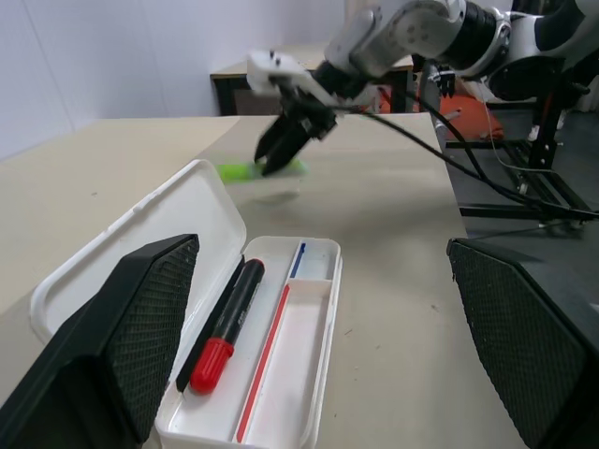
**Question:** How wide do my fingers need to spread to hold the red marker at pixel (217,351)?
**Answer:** about 0.014 m

